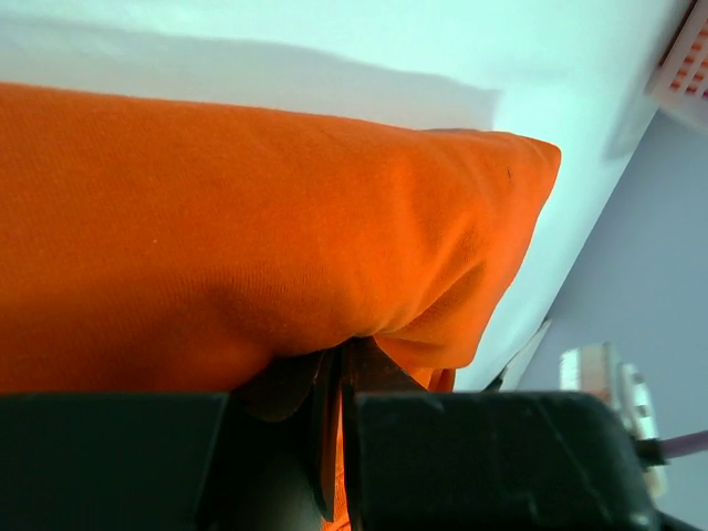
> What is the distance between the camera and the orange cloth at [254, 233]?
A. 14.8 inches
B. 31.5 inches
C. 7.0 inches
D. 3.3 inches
D
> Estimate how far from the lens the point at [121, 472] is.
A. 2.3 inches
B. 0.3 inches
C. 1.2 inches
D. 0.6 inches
C
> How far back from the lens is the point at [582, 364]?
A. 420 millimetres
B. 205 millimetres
B
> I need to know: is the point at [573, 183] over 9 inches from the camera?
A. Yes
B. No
A
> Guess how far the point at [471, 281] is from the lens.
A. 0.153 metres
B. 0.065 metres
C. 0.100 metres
A
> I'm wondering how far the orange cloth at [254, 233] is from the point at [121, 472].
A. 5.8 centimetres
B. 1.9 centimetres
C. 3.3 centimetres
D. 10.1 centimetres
A
